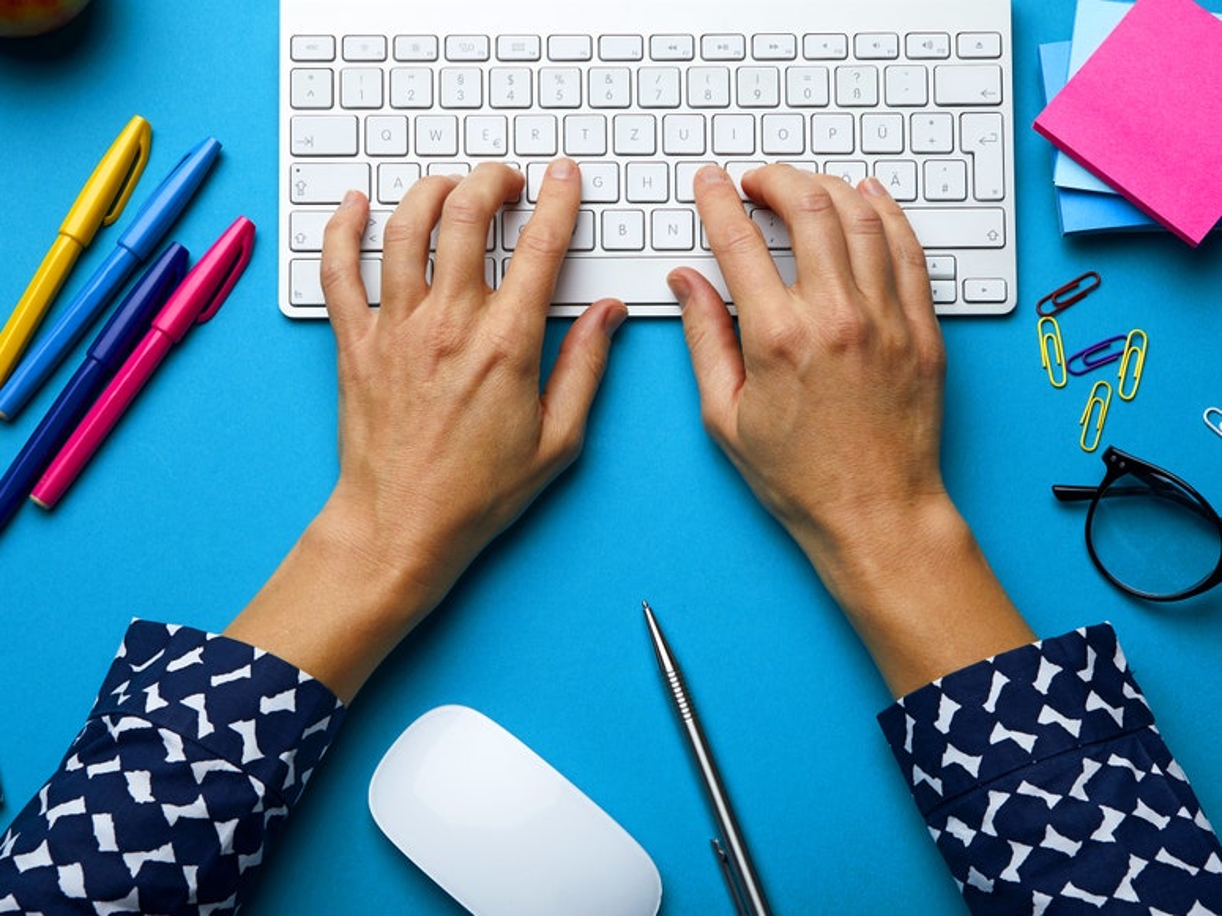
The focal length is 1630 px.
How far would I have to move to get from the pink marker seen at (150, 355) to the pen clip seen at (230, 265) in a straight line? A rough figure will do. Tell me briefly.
It comes to 0.05 m.
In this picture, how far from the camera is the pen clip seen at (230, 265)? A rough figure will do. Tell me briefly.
Looks like 0.63 m.
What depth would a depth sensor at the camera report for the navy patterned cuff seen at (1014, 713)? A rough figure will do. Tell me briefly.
That's 0.56 m.
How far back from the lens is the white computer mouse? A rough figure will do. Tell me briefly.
I'd say 0.58 m.
